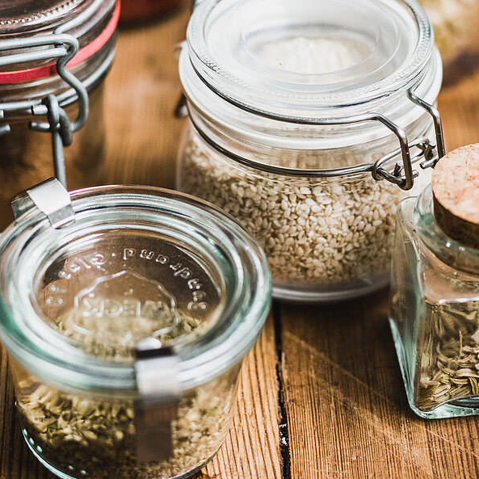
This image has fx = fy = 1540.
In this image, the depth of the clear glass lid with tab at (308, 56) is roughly 0.441 meters.
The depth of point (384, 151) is 0.426 meters.
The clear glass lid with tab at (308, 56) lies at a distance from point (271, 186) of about 0.041 meters.
